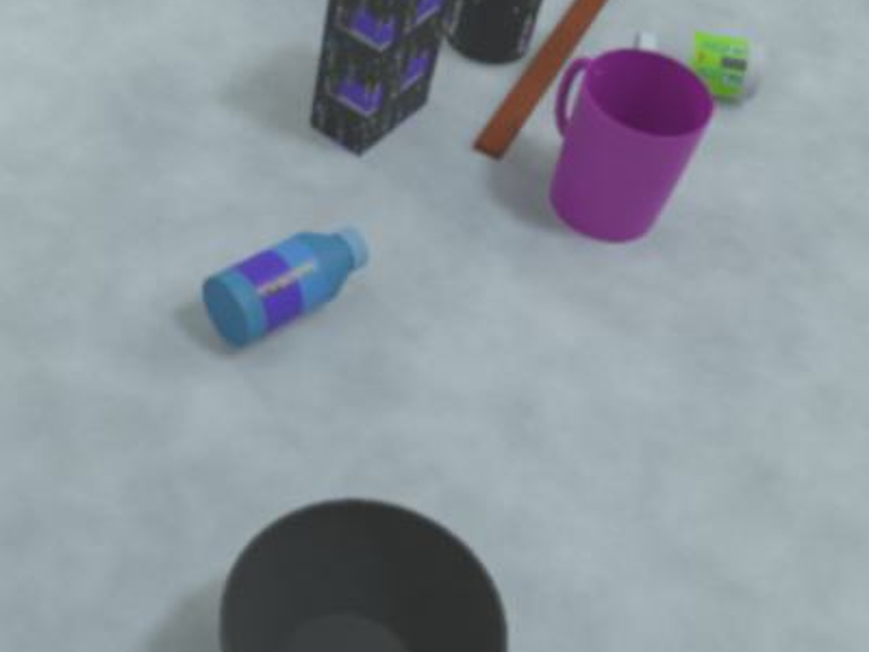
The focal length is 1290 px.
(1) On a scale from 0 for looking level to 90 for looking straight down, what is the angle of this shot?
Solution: 48°
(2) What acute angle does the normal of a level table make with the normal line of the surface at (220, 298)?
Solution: 89°
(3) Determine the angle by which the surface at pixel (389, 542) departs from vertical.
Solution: 17°
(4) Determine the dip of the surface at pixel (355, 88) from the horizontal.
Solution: 90°
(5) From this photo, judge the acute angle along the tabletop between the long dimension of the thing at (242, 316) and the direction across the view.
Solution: 42°
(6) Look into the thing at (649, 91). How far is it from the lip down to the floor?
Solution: 11 centimetres
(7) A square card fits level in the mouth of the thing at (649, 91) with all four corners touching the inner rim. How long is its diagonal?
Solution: 9 centimetres
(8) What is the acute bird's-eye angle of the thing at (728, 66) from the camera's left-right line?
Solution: 3°
